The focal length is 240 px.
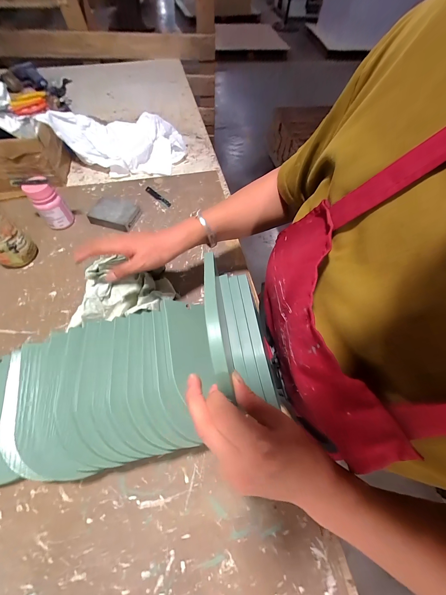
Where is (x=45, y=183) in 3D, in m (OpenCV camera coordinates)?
(-0.381, -0.245, 0.516)

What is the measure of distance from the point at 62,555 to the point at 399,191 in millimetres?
526

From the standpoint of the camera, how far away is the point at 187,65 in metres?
1.011

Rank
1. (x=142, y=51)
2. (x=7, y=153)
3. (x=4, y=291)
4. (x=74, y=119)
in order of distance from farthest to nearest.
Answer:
(x=142, y=51)
(x=74, y=119)
(x=7, y=153)
(x=4, y=291)

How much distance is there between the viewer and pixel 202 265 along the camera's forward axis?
0.523 m

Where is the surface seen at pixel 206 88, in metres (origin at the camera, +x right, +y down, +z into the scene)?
(-0.079, -1.026, 1.176)

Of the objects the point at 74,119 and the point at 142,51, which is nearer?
the point at 74,119

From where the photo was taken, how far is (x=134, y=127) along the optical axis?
702 millimetres

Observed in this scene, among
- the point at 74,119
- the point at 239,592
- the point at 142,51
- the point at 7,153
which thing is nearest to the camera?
the point at 239,592

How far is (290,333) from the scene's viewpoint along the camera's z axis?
239 mm

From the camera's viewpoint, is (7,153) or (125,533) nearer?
(125,533)

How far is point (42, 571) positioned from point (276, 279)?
0.446 m

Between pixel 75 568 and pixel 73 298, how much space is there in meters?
0.390

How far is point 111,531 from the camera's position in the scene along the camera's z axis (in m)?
0.304

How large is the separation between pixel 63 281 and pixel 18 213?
29.3 cm

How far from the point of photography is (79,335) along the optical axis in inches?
13.36

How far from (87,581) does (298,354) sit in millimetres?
368

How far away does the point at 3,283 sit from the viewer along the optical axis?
49.0 cm

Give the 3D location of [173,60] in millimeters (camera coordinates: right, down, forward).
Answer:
(-196, -943, 952)

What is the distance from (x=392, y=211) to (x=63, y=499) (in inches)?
19.61

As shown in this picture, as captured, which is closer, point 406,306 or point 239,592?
point 406,306

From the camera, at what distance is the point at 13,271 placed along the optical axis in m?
0.505

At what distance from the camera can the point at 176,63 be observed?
955 millimetres
